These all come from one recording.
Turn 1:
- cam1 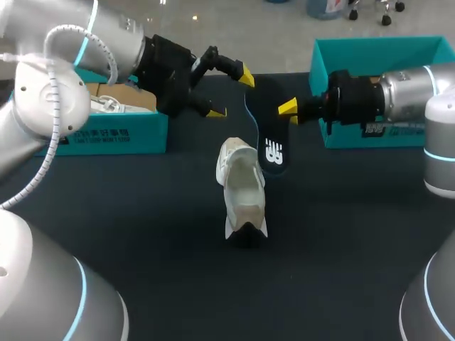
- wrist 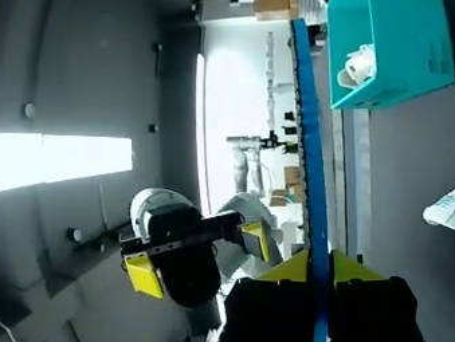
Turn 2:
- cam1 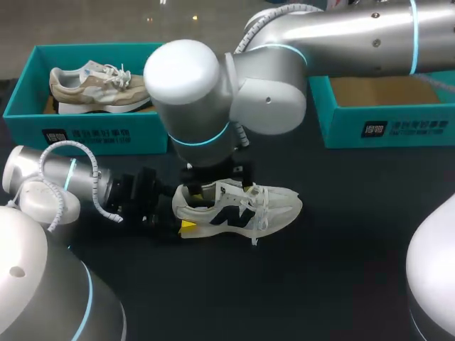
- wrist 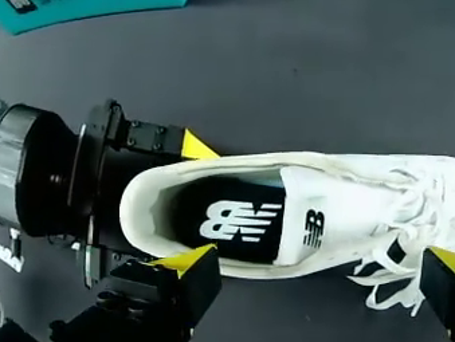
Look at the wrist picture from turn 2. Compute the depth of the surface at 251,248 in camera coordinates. 0.20 m.
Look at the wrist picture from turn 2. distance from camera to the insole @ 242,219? 0.21 m.
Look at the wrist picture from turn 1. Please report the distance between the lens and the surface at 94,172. 2.07 m.
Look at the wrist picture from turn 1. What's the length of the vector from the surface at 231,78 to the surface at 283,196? 2.27 m.
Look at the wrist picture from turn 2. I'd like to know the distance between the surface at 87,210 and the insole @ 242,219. 0.11 m.
